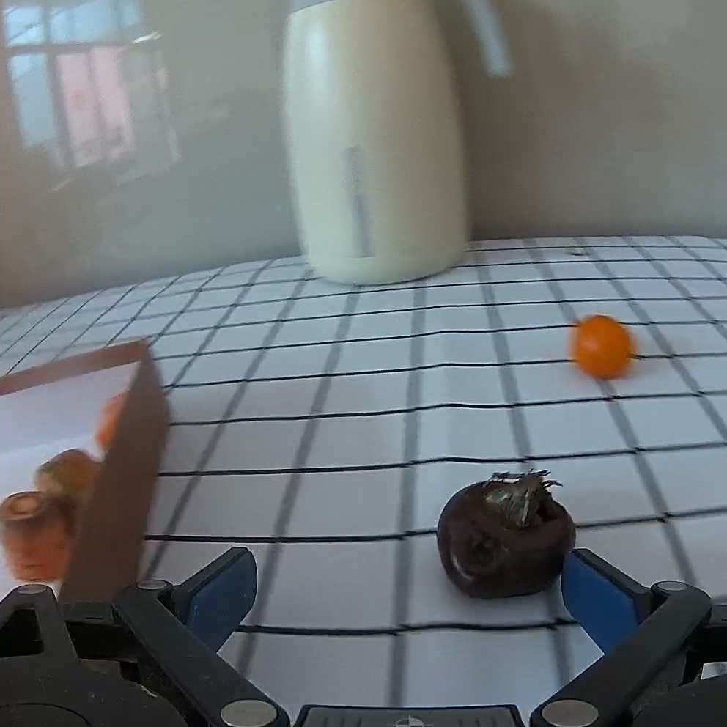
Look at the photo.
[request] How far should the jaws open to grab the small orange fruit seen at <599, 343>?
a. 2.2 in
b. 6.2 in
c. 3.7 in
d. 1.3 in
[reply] d. 1.3 in
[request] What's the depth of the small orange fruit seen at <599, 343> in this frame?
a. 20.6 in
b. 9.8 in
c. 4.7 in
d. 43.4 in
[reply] b. 9.8 in
